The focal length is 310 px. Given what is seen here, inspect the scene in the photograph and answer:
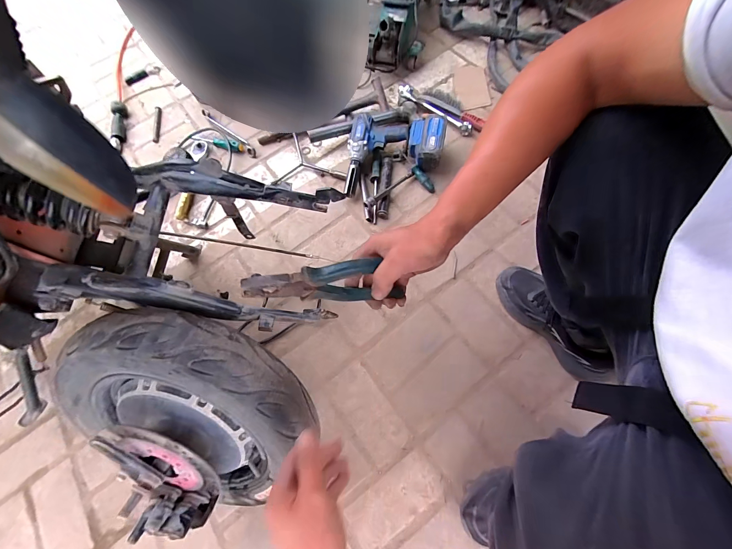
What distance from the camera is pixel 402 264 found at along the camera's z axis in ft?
1.05

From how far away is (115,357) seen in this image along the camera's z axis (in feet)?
1.20

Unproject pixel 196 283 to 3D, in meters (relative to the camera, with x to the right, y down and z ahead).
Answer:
(-0.419, 0.021, 0.760)

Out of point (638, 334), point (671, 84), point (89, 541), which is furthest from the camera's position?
point (89, 541)

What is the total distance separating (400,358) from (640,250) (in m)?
0.44

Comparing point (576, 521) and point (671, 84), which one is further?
point (671, 84)

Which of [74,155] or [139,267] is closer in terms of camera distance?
[74,155]

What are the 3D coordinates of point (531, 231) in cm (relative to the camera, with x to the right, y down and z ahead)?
(39.9, -10.4, 74.3)

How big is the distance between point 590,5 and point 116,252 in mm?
1329

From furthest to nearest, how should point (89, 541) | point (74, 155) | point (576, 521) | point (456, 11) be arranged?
point (456, 11)
point (89, 541)
point (576, 521)
point (74, 155)

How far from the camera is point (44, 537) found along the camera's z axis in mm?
590

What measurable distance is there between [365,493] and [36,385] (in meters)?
0.67

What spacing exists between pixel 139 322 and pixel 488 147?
0.45 metres

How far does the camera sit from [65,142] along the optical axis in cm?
15.0

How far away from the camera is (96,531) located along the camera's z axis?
1.946ft

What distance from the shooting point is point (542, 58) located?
0.30 meters

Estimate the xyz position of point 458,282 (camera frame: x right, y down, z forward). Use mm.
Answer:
(212, 18, 706)

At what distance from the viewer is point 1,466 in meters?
0.64

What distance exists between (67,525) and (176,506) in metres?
0.39

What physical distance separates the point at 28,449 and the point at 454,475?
88.2 centimetres

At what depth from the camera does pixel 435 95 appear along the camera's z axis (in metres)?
0.91

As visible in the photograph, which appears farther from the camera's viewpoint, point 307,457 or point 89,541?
point 89,541

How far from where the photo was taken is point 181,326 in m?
0.37
